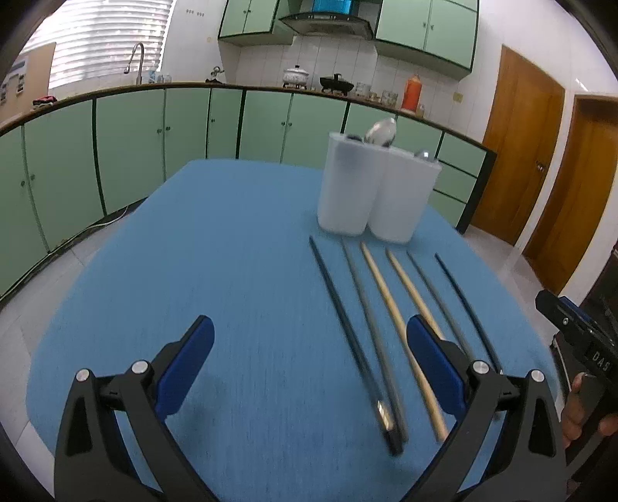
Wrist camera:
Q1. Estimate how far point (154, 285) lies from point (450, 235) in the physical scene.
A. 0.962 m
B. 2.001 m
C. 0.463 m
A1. C. 0.463 m

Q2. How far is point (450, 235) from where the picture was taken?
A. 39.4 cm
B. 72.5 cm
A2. A. 39.4 cm

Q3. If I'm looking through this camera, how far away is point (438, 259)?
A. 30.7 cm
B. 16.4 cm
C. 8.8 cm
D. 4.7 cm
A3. A. 30.7 cm

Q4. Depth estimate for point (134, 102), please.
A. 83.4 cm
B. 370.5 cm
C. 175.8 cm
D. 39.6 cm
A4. A. 83.4 cm

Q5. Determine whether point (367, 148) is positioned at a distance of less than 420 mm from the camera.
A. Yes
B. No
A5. A. Yes

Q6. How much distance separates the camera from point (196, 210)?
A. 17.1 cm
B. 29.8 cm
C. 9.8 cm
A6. B. 29.8 cm

